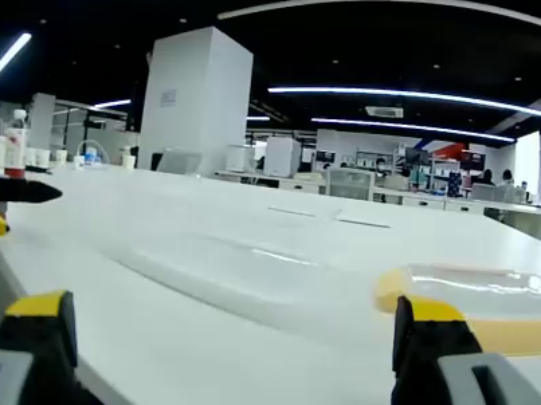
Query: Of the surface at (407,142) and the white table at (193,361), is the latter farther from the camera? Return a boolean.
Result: False
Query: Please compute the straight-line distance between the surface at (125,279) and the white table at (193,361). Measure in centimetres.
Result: 20.6 cm
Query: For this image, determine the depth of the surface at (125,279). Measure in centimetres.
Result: 37.9 cm
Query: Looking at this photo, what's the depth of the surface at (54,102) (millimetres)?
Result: 3882 mm
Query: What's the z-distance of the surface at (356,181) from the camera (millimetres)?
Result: 2199 mm
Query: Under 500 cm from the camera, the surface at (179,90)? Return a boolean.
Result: True
